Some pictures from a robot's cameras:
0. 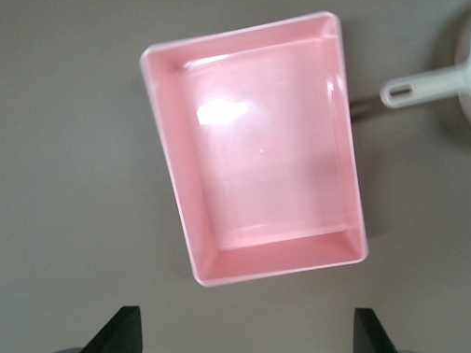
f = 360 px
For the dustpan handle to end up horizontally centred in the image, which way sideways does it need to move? left
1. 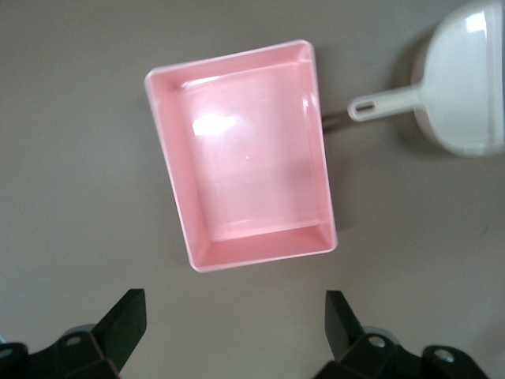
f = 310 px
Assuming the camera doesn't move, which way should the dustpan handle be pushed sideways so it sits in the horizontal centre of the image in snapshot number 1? left
